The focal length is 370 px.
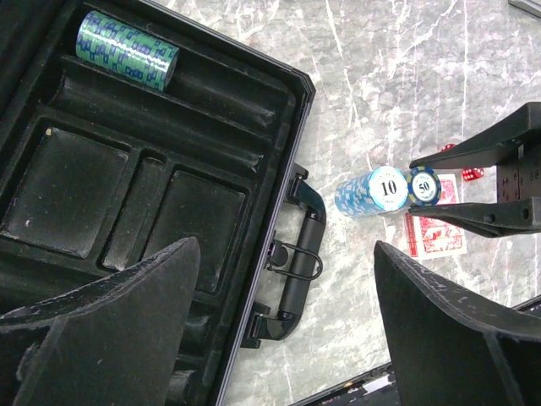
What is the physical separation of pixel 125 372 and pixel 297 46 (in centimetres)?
36.9

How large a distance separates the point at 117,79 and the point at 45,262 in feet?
0.498

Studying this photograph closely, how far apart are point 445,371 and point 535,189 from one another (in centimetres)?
23.6

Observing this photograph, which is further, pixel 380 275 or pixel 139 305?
pixel 380 275

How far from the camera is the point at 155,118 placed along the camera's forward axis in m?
0.323

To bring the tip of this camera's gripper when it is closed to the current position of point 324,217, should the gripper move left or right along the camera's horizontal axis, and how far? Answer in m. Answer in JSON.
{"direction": "right", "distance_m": 0.046}

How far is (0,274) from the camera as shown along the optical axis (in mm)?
277

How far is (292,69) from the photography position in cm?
32.5

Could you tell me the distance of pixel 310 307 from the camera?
35.0cm

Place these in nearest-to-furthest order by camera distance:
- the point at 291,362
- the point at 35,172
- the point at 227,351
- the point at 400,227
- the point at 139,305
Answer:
the point at 139,305 → the point at 227,351 → the point at 35,172 → the point at 291,362 → the point at 400,227

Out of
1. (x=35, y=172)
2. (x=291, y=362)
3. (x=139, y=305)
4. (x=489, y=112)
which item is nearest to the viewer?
(x=139, y=305)

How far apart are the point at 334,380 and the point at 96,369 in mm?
316

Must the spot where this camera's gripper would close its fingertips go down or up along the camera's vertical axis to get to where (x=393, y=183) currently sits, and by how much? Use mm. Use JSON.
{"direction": "up", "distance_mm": 35}

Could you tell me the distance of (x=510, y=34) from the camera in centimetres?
49.0

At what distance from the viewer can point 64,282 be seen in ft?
0.927

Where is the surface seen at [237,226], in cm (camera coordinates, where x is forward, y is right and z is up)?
(32.1, -2.7, -2.0)

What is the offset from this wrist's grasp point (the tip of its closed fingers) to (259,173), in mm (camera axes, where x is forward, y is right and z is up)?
(181, -16, 44)

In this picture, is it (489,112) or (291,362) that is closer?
(291,362)

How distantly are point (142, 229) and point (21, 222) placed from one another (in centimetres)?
8.6

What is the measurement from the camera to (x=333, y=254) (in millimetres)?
364

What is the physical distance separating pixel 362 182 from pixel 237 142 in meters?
0.119

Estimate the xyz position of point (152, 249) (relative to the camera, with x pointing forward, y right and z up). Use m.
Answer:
(0.310, -0.097, -0.038)

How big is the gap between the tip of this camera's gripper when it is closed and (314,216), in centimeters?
19.5

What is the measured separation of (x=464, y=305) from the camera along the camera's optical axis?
0.259 ft

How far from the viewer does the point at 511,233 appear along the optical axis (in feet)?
0.914

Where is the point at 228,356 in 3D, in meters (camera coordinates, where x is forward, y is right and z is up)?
(0.274, -0.031, -0.115)

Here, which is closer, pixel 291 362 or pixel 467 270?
pixel 291 362
